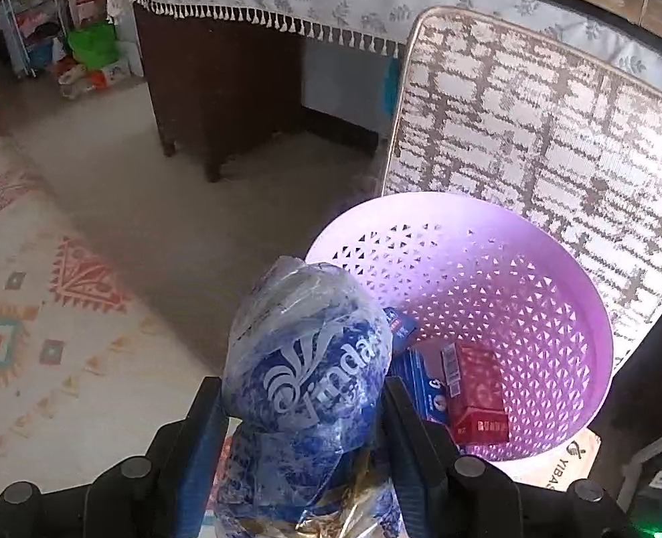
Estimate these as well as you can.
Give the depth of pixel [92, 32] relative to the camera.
2.149 m
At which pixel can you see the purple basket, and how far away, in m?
[527, 264], 0.308 m
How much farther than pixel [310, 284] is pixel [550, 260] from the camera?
0.174 m
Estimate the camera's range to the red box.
0.321 m
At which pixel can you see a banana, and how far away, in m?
I don't see the banana anywhere in the frame.
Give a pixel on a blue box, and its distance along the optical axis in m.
[424, 385], 0.338 m
